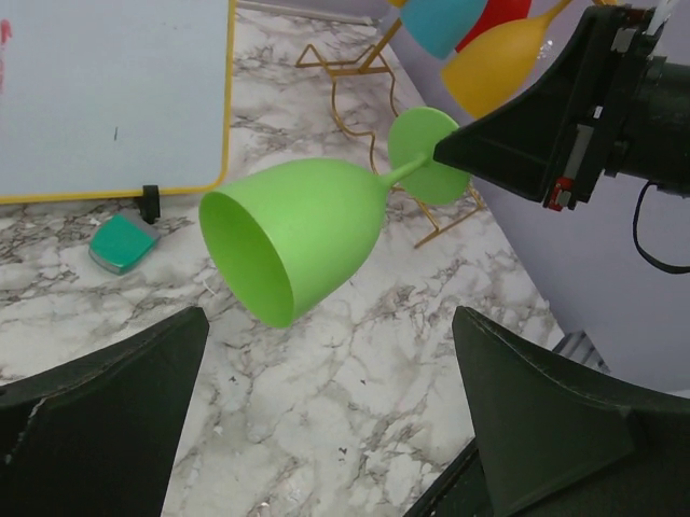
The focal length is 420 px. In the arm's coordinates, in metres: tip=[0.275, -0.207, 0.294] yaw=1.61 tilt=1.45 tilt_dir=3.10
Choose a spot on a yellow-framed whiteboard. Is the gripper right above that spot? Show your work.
Yellow-framed whiteboard: at (115, 88)
Spot straight below the gripper: (155, 434)
Offset right in the picture ≈ -0.111 m
Offset up in the picture ≈ 0.245 m
Picture right, in the arm's axes = (cos(yaw), sin(yaw)) = (cos(1.61), sin(1.61)) = (-0.039, 0.999)
Picture up, in the arm's axes = (-sin(yaw), cos(yaw)) = (-0.999, -0.039)
Move = offset right × picture right + offset up × picture up = -0.111 × (-0.039, 0.999) + 0.245 × (-0.999, -0.039) = (-0.240, -0.120) m
Goal = tip + move = (0.275, -0.207) + (-0.240, -0.120) = (0.035, -0.327) m
Distance to move = √((-0.240)² + (-0.120)²) = 0.268 m
Lined up (within 0.02 m)? 0.268 ≥ 0.02, so no
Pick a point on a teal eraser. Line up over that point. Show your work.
Teal eraser: at (123, 239)
Spot straight below the gripper: (155, 434)
Offset right in the picture ≈ -0.069 m
Offset up in the picture ≈ 0.155 m
Picture right, in the arm's axes = (cos(yaw), sin(yaw)) = (cos(1.61), sin(1.61)) = (-0.039, 0.999)
Picture up, in the arm's axes = (-sin(yaw), cos(yaw)) = (-0.999, -0.039)
Move = offset right × picture right + offset up × picture up = -0.069 × (-0.039, 0.999) + 0.155 × (-0.999, -0.039) = (-0.152, -0.075) m
Goal = tip + move = (0.275, -0.207) + (-0.152, -0.075) = (0.123, -0.282) m
Distance to move = √((-0.152)² + (-0.075)²) = 0.169 m
Lined up before moving (within 0.02 m)? 0.169 ≥ 0.02, so no
